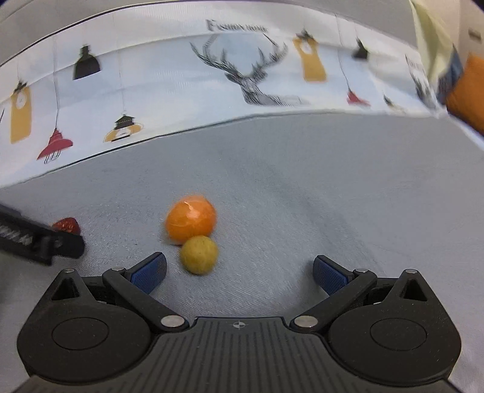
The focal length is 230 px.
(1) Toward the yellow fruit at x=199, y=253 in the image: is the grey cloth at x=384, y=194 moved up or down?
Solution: Down
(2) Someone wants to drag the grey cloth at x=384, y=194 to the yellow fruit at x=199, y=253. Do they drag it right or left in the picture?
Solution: Left
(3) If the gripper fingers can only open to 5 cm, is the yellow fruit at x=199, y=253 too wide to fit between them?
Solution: No
